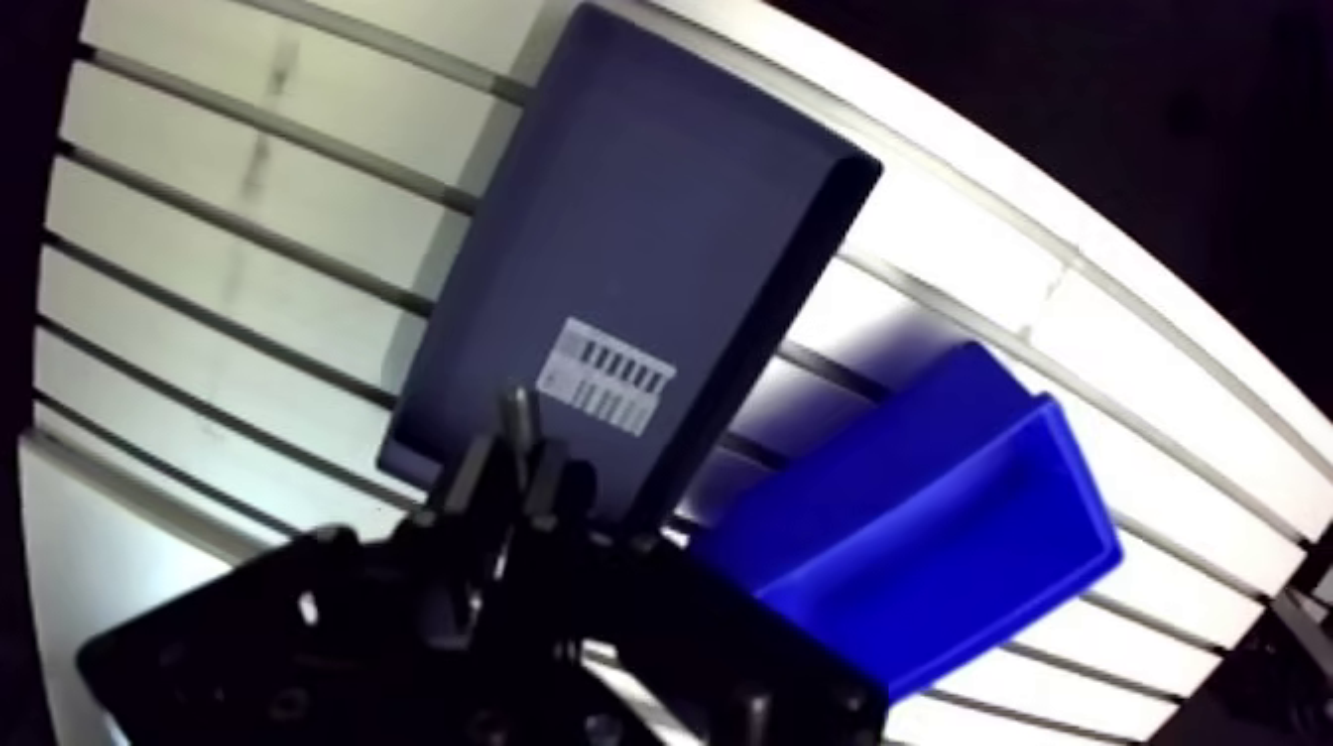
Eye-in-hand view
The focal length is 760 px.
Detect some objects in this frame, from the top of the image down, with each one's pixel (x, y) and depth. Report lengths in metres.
dark gray plastic tray: [653, 223]; 0.294 m
blue plastic bin: [965, 508]; 0.357 m

